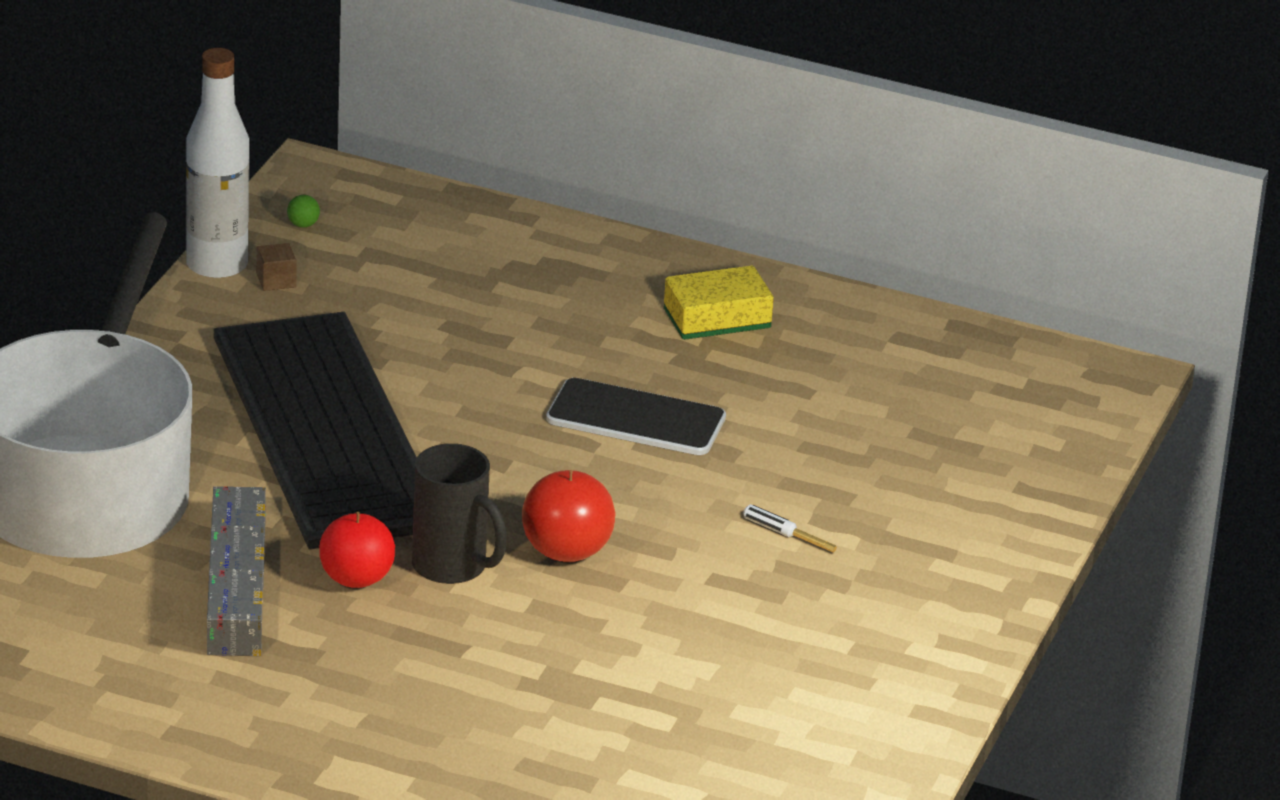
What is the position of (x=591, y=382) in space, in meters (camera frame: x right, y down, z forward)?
(-0.046, -0.017, 4.738)

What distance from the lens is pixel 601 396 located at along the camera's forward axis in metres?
4.719

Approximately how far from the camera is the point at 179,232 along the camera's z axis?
623.7 centimetres

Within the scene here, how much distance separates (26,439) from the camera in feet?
15.124

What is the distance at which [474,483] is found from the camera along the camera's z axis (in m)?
4.418

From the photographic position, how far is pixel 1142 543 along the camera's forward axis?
5.154 metres

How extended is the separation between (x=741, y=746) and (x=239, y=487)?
542 mm

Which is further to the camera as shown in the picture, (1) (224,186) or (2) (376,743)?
(1) (224,186)

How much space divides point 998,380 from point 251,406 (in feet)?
2.352

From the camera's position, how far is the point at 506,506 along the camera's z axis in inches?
180.12

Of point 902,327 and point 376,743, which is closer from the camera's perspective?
point 376,743

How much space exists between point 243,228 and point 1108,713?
3.590ft

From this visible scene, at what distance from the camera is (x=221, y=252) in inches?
191.25

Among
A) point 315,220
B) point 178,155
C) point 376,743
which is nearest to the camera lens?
point 376,743

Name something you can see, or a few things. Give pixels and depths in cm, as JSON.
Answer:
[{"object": "ball", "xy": [303, 211], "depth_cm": 493.6}, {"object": "mug", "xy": [454, 515], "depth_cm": 442.9}]

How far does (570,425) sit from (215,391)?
13.25 inches

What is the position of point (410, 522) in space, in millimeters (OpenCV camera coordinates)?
(-207, 111, 4522)

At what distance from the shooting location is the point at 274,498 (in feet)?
14.982
